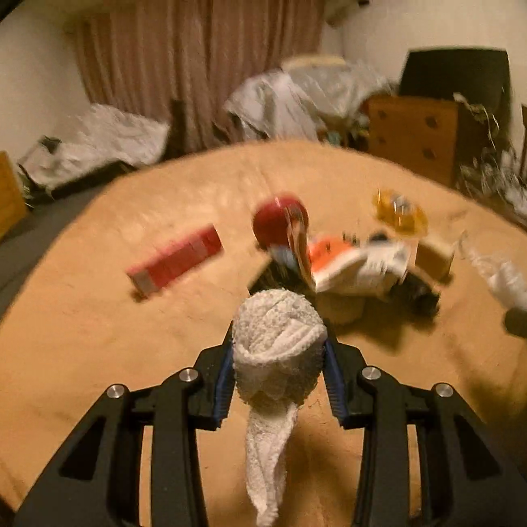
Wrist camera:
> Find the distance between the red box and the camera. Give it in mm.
305 mm
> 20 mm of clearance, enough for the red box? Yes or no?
no
